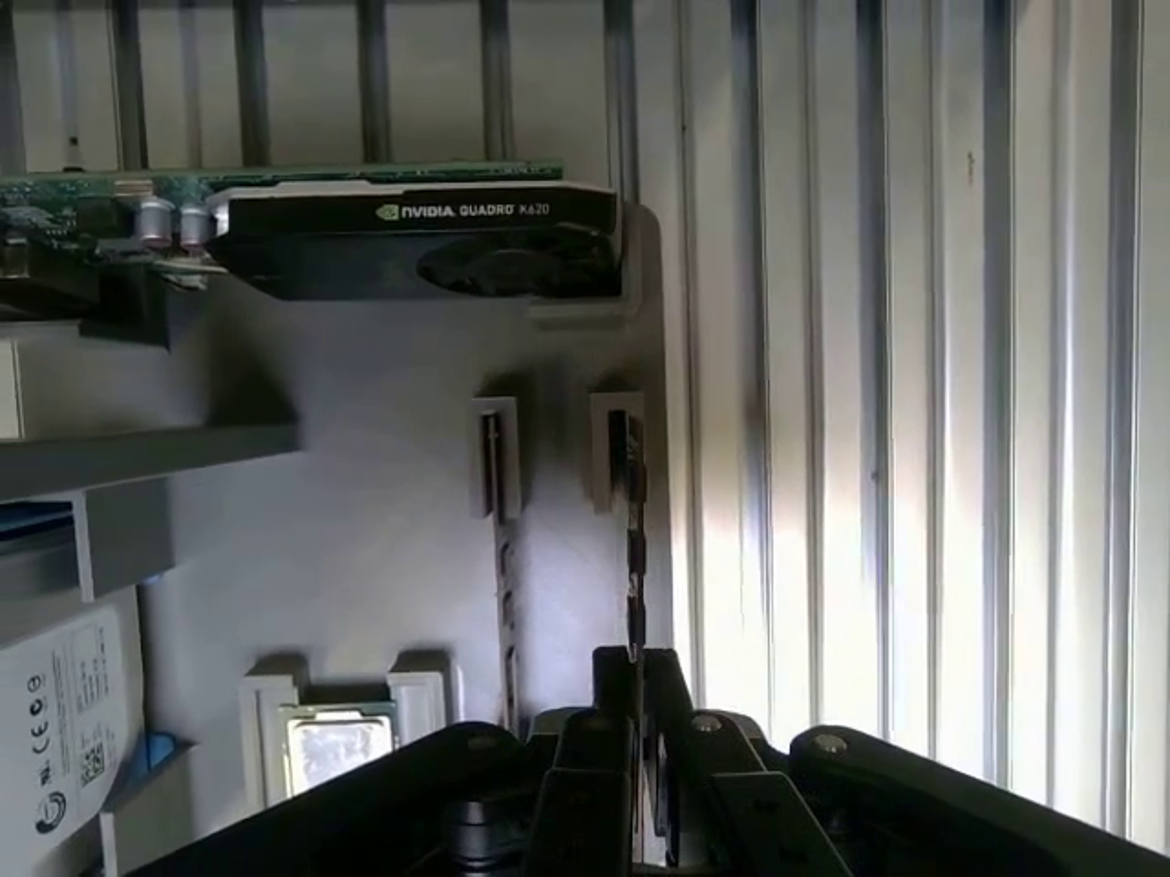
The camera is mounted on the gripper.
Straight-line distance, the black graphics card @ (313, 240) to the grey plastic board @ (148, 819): 7.2 inches.
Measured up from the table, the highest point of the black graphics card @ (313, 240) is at 3.1 inches.
